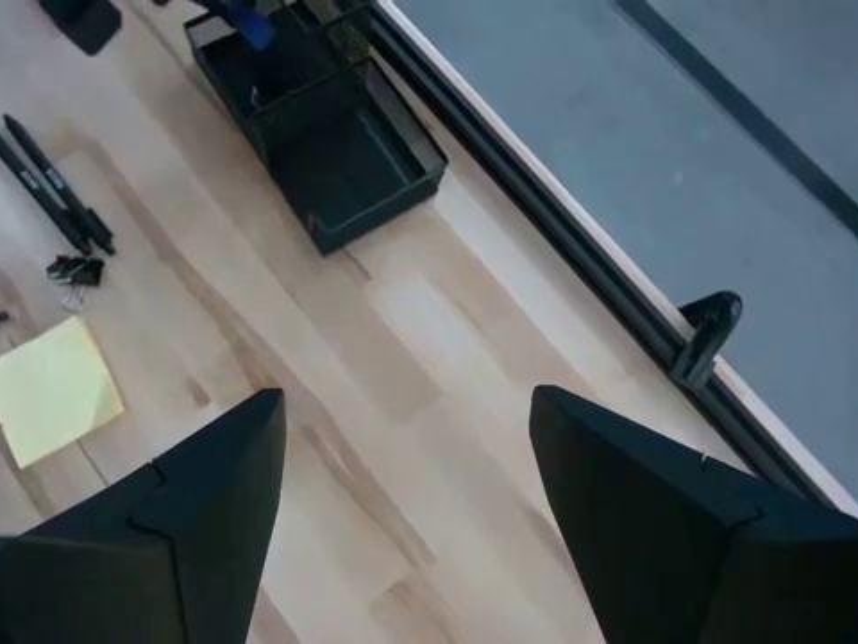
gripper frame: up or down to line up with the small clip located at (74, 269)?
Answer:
Move the gripper down.
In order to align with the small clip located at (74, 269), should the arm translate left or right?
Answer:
Left, no doubt.
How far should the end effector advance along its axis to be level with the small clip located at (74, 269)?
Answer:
Close to 30.5 centimetres.
